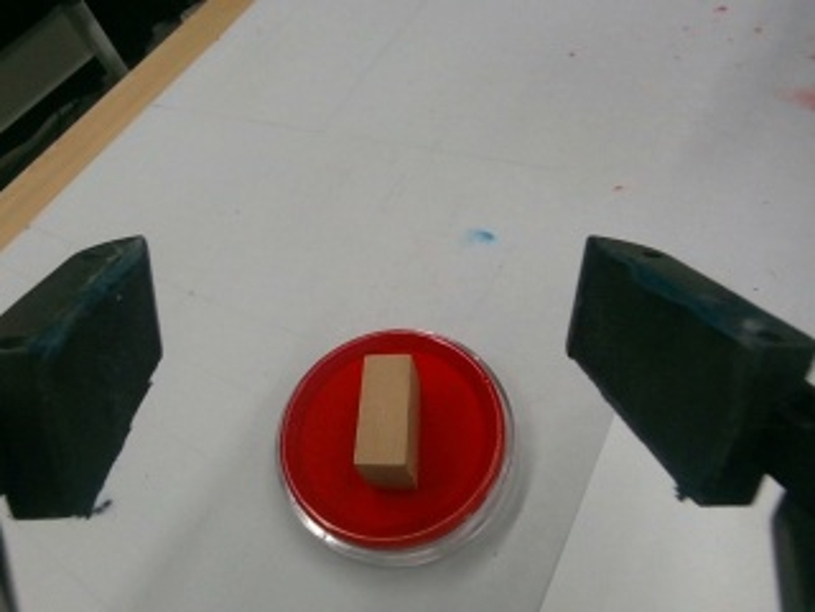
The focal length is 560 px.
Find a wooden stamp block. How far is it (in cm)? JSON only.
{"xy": [390, 419], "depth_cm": 16.0}
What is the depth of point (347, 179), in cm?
28.3
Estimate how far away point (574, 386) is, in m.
0.19
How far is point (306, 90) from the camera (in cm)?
34.2
